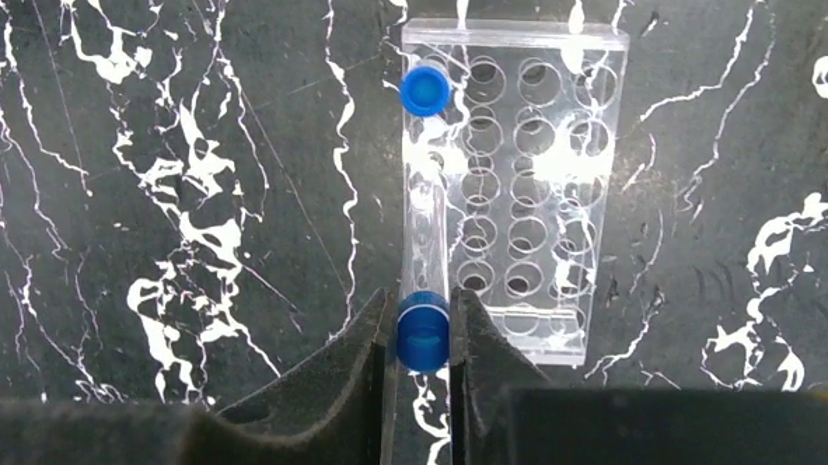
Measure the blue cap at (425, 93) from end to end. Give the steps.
Real size ≈ 1.2 cm
Edges: (425, 66), (425, 115)
Apparent size = 115 − 66 = 49 px
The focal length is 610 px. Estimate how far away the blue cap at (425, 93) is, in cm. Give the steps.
Depth = focal length × real size ÷ apparent size = 610 × 1.2 ÷ 49 = 14.9 cm
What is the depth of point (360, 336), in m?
0.108
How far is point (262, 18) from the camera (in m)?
0.233
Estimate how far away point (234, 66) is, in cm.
24.0
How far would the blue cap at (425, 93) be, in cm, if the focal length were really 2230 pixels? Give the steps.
Depth = focal length × real size ÷ apparent size = 2230 × 1.2 ÷ 49 = 54.6 cm
